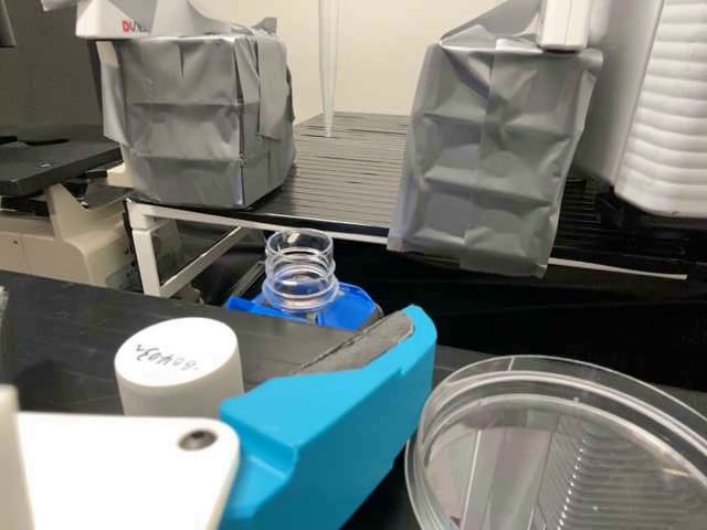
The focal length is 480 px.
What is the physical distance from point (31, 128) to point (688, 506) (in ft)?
1.899

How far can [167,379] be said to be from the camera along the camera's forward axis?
0.141 m

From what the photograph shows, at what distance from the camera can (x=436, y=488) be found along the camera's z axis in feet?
0.494

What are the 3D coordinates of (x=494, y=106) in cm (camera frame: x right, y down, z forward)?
(7.3, -8.3, 25.2)

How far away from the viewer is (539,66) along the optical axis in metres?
0.239

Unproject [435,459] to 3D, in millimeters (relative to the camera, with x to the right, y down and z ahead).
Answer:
(27, 63, 158)

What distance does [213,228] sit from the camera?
1.701 ft

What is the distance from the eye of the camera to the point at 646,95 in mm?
240

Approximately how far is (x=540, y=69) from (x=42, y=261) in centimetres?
39.1

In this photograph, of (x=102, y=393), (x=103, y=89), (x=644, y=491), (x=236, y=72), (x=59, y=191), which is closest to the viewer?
(x=644, y=491)

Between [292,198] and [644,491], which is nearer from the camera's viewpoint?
[644,491]

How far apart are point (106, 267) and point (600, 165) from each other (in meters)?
0.373

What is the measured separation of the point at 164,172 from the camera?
346 millimetres

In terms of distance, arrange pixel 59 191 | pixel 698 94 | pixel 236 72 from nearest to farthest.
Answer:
pixel 698 94 → pixel 236 72 → pixel 59 191

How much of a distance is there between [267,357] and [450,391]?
76 millimetres

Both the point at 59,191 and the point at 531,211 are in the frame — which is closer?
the point at 531,211

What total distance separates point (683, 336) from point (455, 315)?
0.229m

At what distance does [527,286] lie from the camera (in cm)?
51.6

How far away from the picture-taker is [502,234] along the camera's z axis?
0.281 meters

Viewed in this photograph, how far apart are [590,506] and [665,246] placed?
0.214 metres

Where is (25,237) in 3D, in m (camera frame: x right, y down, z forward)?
(-0.264, -0.023, 0.394)

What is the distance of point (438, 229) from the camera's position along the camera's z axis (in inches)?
11.40

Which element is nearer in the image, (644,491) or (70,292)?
(644,491)
